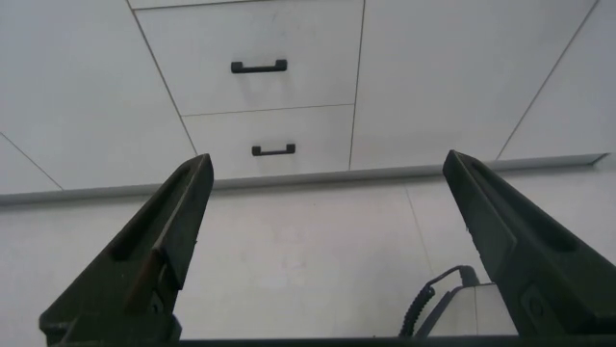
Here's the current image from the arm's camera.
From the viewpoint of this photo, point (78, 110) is 65.2 cm away.
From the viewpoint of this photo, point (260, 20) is 53.3 cm away.
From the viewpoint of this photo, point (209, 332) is 71.5 cm away.
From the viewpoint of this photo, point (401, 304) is 73.7 cm away.
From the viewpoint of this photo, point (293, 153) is 76.5 cm away.
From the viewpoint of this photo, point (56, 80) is 59.7 cm away.
